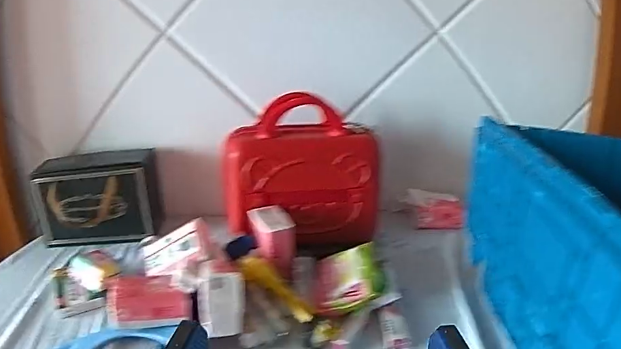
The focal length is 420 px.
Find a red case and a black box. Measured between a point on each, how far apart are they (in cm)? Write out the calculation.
Red case: pixel (321, 171), depth ≈ 73.6 cm
Black box: pixel (102, 195), depth ≈ 77.5 cm
Difference across the image ≈ 44.6 cm
Depth difference = 77.5 − 73.6 = 3.9 cm
Distance = √(difference across the image² + depth difference²) = √(44.6² + 3.9²) = 44.8 cm
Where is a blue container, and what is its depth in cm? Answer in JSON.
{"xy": [619, 339], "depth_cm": 25.7}
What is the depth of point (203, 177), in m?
0.92
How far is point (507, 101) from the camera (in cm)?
89.7
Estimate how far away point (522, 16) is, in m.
0.81
